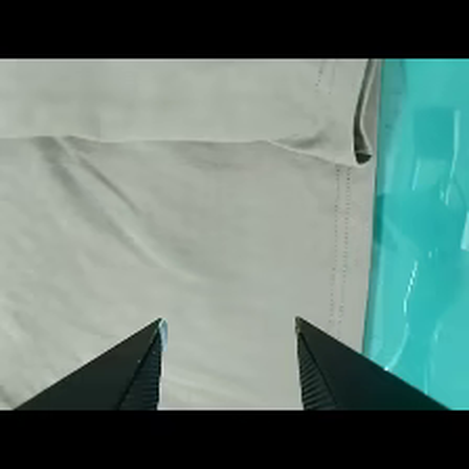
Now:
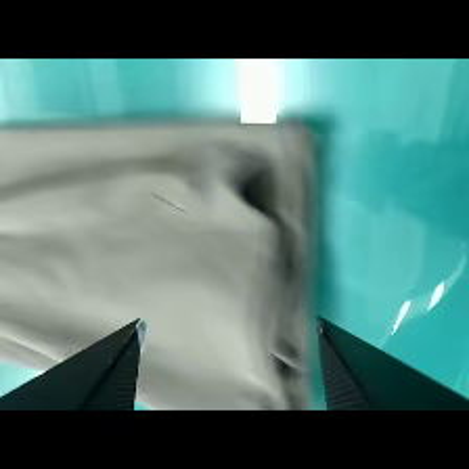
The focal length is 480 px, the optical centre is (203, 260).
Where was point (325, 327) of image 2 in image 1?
on the gripper
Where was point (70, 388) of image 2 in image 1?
on the gripper
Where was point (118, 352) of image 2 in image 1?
on the gripper
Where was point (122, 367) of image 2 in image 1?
on the gripper
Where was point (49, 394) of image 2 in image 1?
on the gripper
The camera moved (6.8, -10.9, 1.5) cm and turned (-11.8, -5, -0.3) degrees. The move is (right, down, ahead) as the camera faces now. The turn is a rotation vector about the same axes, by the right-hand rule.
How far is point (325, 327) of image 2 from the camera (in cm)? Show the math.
Match in image 1: it moves with the camera, so can't triangulate
Estimated depth ≈ 15.6 cm
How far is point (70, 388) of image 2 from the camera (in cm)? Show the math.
Match in image 1: it moves with the camera, so can't triangulate
Estimated depth ≈ 11.4 cm
